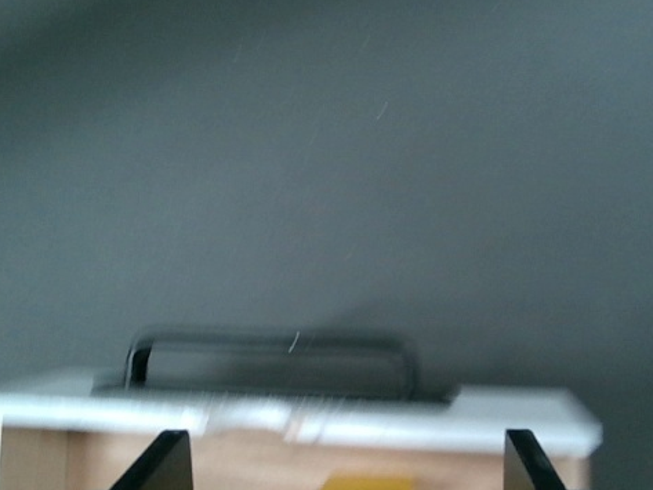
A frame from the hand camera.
Input: What depth does the camera see the surface at (231, 302) at? Don't use digits.
Output: forty-five centimetres
Input: In terms of distance from the camera, does the surface at (134, 195) exceed the surface at (51, 478)? Yes or no?
Output: yes
Input: If you stretched a string from the surface at (51, 478) straight to the surface at (639, 77), how long would it be? Don't use digits.
Output: fifty centimetres
Input: Give me the depth of the surface at (68, 427). Don't use digits.
Output: thirty-six centimetres
Input: How much distance lies between the surface at (583, 217) and the surface at (68, 427), point to point? Don't use digits.
Output: thirty-nine centimetres
Input: How much distance separates the camera from the surface at (639, 77)? Don't use digits.
Output: thirty-nine centimetres
